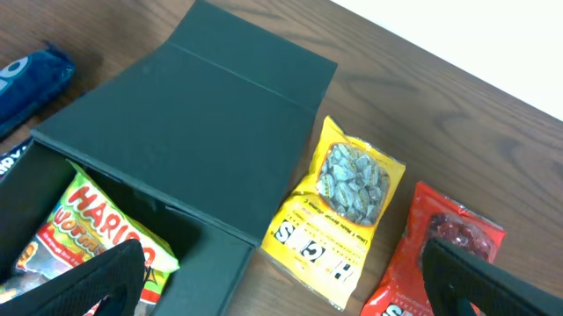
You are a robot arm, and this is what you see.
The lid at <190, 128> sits 10.6 inches from the camera.
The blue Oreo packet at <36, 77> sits 11.0 inches from the camera.
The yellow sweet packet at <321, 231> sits 11.0 inches from the camera.
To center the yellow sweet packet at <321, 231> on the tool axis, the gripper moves 1.6 inches to the right and 4.4 inches down.
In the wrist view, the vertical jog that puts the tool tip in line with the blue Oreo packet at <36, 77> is 1.0 inches up.
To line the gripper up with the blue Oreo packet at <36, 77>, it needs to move 9.5 inches to the left.
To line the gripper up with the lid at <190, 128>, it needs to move 3.3 inches to the left.
